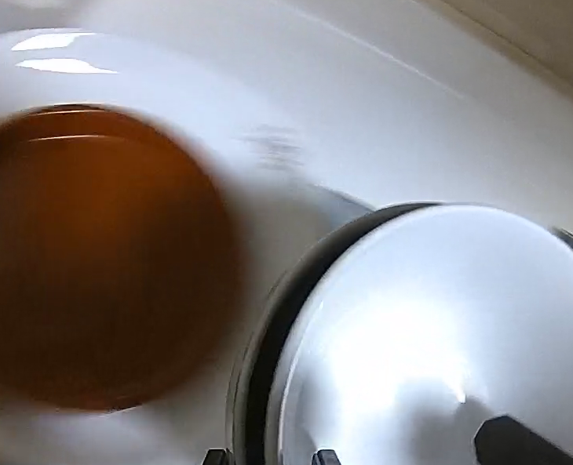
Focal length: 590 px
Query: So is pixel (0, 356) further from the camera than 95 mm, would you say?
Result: Yes.
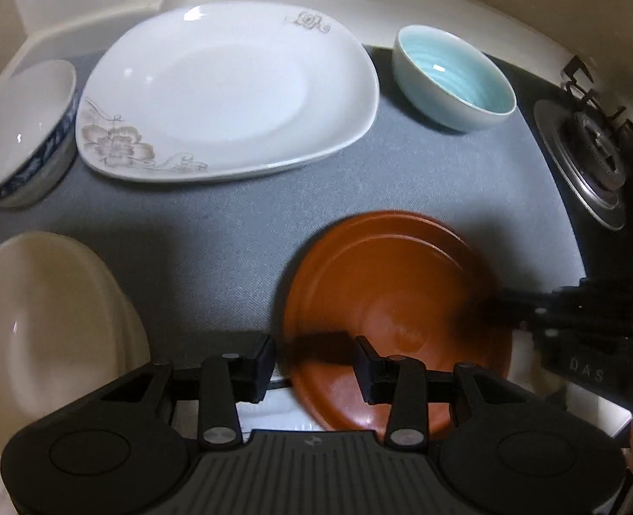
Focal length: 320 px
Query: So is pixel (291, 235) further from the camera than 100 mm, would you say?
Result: Yes.
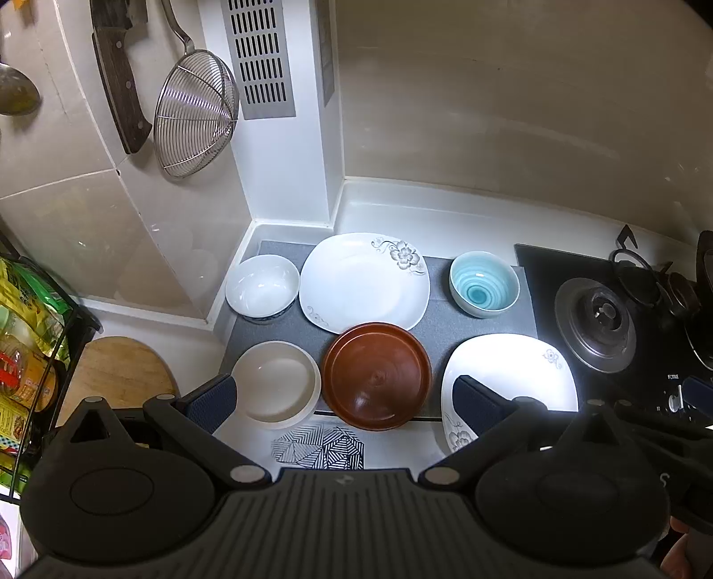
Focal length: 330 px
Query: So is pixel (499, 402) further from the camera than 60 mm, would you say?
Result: Yes.
